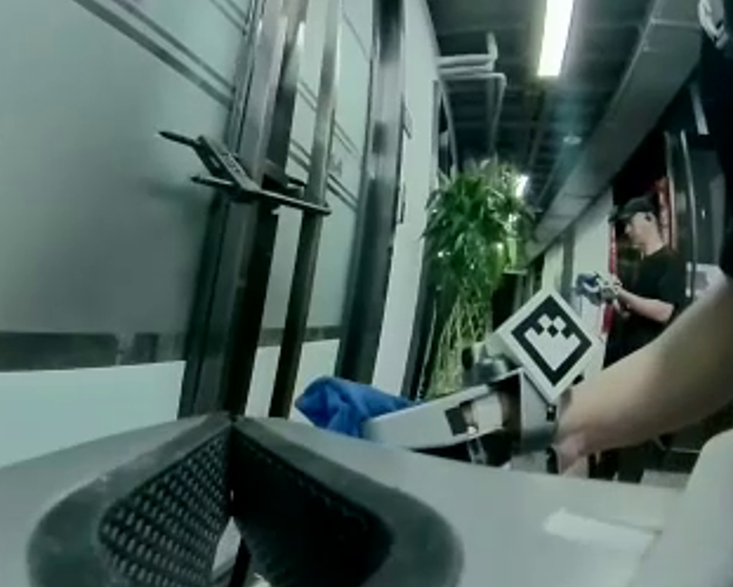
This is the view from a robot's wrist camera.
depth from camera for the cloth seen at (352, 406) 10.5 in
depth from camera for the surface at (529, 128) 192.8 in
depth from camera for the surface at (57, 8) 8.4 in
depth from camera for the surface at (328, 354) 47.2 in
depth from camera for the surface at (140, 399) 17.2 in
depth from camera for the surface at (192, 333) 20.4 in
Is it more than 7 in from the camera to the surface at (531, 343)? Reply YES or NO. YES
